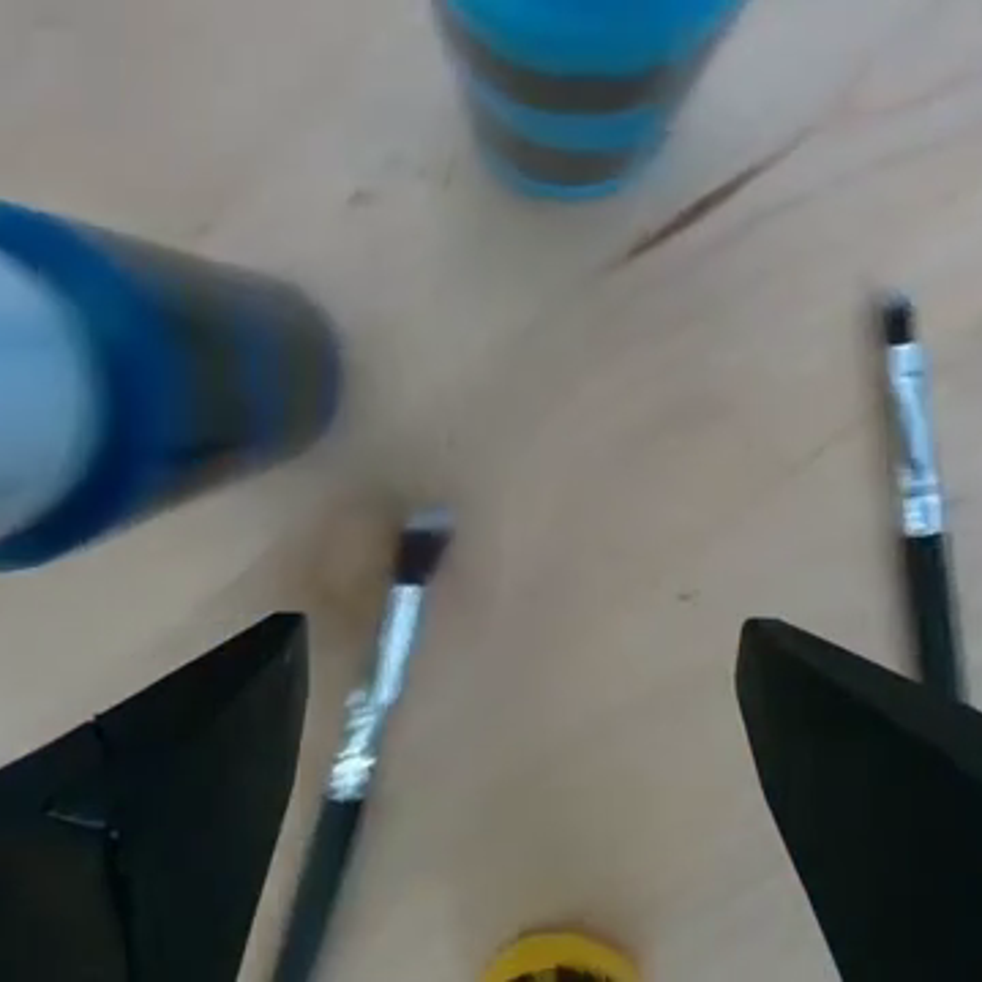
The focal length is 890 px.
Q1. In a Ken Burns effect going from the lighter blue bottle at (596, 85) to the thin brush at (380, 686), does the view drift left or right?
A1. Left

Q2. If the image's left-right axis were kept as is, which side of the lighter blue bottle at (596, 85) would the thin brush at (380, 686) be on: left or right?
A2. Left

